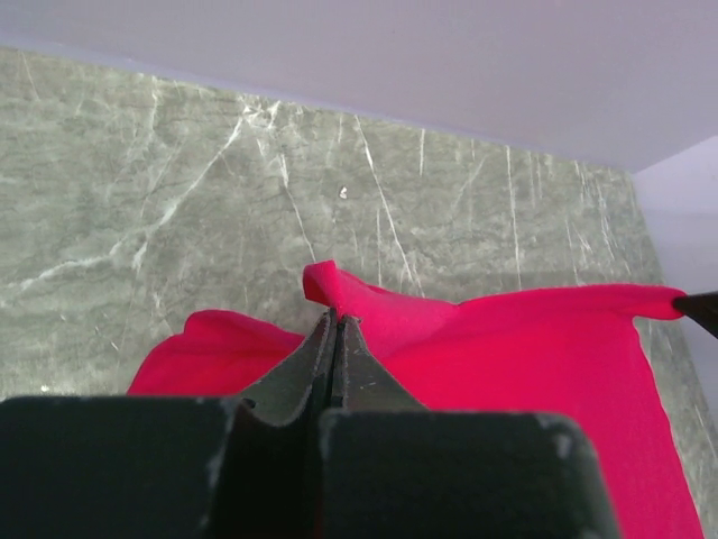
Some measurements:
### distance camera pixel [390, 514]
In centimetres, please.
2.9 centimetres

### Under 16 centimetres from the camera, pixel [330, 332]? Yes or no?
yes

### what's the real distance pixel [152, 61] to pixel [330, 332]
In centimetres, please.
32.8 centimetres

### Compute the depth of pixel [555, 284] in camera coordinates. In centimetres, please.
55.4 centimetres

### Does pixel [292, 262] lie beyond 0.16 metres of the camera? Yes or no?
yes

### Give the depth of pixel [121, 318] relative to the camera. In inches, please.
11.4 inches

